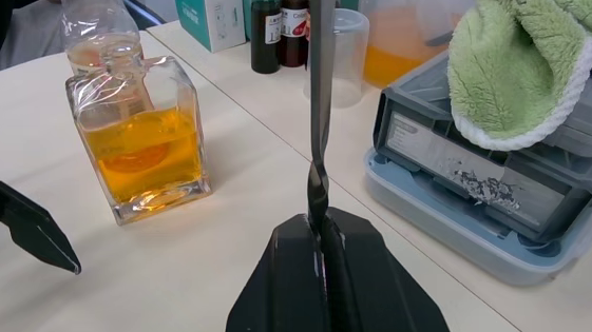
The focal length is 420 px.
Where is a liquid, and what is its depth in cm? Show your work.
Pixel: (146, 155)
Edges: (101, 175), (196, 145)
Size in pixels = sqrt((196 - 101)**2 + (175 - 145)**2) = 100 px
Real size ~ 7.6 cm
Depth = focal length * real size / size in pixels = 420 * 7.6 / 100 = 31.9 cm
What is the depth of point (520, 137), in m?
0.255
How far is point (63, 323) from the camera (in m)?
0.292
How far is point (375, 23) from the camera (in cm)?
46.1
